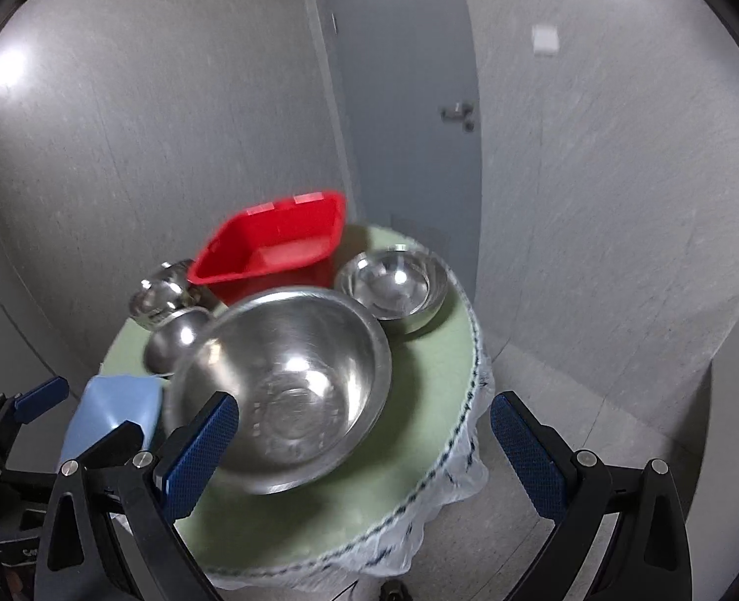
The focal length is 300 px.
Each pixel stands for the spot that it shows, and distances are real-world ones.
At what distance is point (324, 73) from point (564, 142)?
1.256 m

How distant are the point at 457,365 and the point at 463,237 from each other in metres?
1.132

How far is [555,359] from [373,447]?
1.205m

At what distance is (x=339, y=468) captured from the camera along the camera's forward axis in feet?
0.744

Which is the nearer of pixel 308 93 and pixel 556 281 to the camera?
pixel 556 281

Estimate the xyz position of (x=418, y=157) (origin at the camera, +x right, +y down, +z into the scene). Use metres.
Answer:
(0.217, -0.636, 1.252)

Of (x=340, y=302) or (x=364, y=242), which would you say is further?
(x=364, y=242)

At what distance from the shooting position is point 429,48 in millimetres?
833

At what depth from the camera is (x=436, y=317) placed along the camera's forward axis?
0.325 metres

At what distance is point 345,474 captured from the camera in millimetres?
223

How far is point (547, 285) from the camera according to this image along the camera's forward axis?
1006 mm

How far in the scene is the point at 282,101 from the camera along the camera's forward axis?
1.250m

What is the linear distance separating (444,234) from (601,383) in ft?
3.228

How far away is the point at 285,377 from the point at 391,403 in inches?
4.49

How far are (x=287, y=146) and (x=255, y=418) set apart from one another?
148.2 centimetres

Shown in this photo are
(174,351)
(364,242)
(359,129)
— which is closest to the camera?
(174,351)

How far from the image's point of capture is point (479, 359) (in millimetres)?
281

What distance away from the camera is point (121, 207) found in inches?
38.12

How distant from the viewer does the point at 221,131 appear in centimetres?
113.3

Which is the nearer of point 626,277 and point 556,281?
point 626,277

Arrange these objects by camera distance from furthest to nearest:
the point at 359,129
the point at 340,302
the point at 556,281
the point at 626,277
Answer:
the point at 359,129
the point at 556,281
the point at 626,277
the point at 340,302

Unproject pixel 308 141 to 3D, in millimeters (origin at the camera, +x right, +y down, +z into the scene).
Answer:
(-328, -851, 1461)

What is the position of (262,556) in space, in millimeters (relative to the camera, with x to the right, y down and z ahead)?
(-90, 209, 175)
